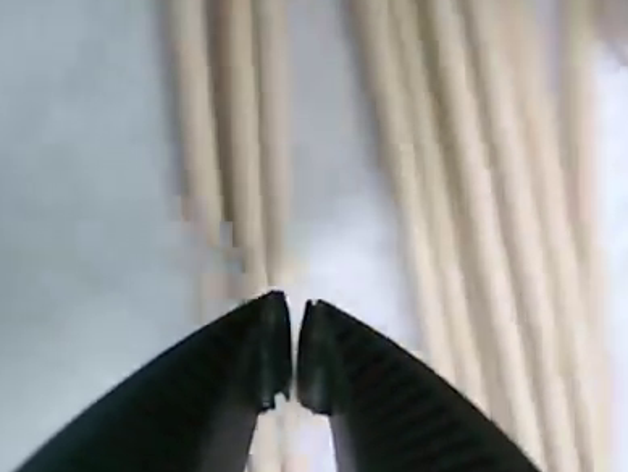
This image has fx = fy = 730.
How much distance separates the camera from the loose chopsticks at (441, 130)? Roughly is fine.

Maybe 13 centimetres.

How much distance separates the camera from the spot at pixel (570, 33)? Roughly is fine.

Maybe 13 centimetres.

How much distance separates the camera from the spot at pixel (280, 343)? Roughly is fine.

Maybe 12 centimetres.

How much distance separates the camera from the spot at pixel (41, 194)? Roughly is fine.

Maybe 14 centimetres.

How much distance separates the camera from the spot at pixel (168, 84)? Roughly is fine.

Maybe 13 centimetres.

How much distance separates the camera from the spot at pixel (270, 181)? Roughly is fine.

Maybe 14 centimetres.

